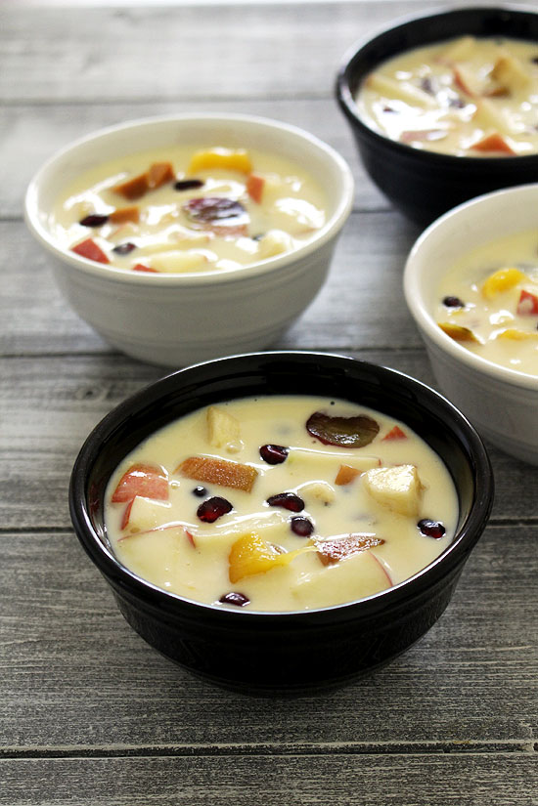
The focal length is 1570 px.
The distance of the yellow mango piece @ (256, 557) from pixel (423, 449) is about three inches.
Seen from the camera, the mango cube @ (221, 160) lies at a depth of twenty-eight inches.
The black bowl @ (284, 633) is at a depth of seventeen inches.
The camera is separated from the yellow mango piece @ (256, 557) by nineteen inches.
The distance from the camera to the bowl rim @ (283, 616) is seventeen inches.
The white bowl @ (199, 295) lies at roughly twenty-three inches from the camera.
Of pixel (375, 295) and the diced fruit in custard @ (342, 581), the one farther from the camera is pixel (375, 295).
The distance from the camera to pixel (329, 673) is eighteen inches.
